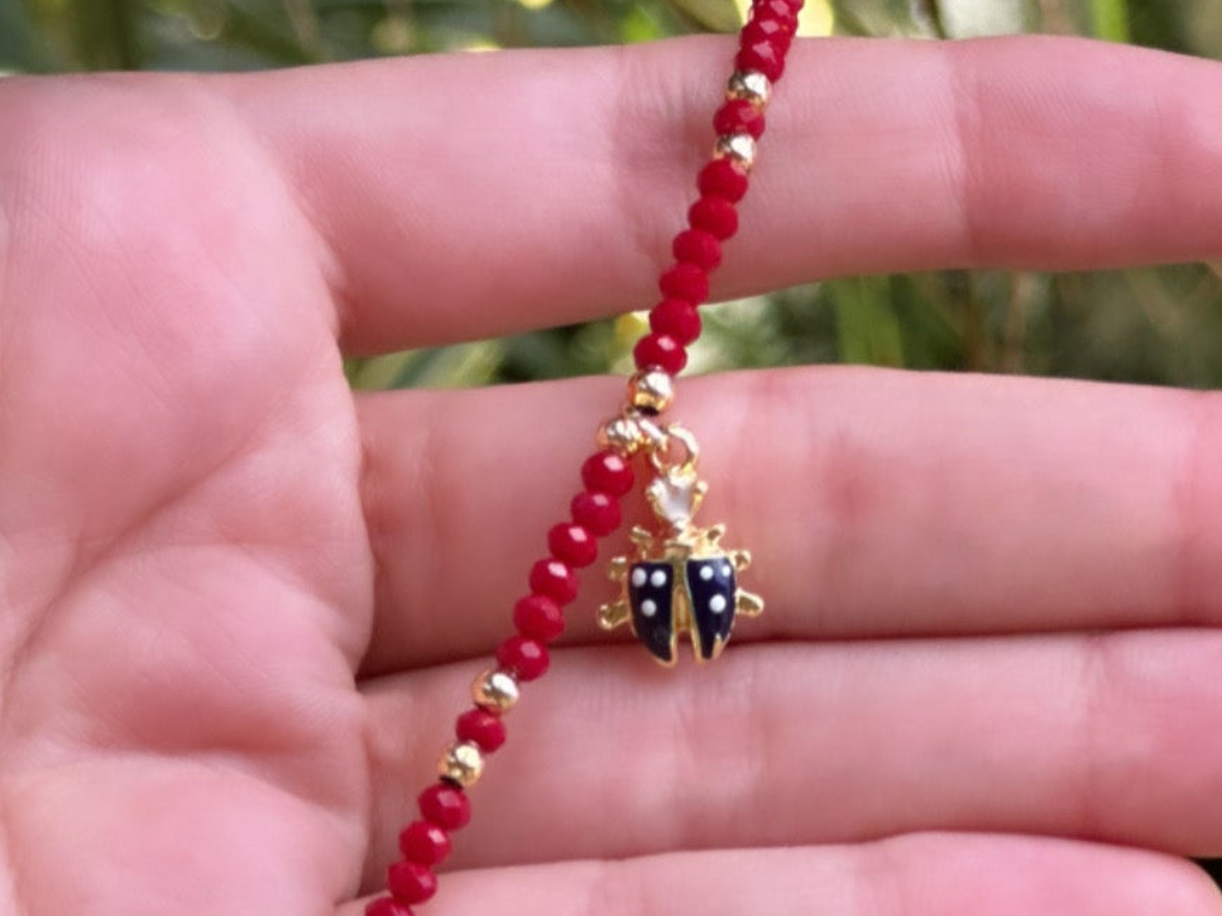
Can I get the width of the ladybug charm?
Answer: 0.009 meters
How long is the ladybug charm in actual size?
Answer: 0.016 meters
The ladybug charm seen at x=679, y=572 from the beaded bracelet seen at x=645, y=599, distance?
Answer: 0.003 meters
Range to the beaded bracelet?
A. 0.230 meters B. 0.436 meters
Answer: A. 0.230 meters
